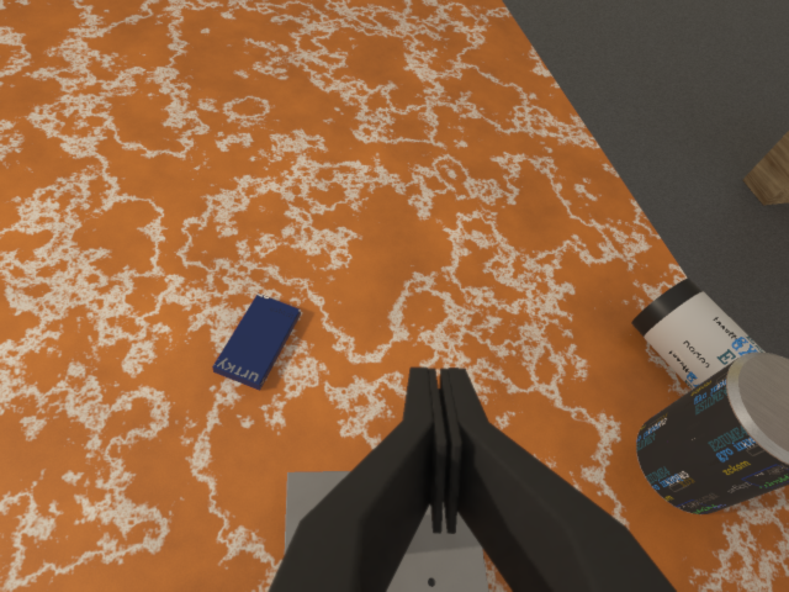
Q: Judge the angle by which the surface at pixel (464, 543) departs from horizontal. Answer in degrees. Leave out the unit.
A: 0
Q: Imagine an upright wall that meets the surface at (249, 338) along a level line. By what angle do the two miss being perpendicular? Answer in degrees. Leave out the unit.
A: 0
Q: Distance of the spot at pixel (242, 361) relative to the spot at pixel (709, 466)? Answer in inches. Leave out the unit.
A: 12.2
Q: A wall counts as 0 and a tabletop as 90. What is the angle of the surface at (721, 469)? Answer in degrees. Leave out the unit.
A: 0
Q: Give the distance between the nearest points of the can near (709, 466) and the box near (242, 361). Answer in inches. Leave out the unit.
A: 10.6
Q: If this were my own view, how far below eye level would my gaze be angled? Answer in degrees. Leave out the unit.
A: 54
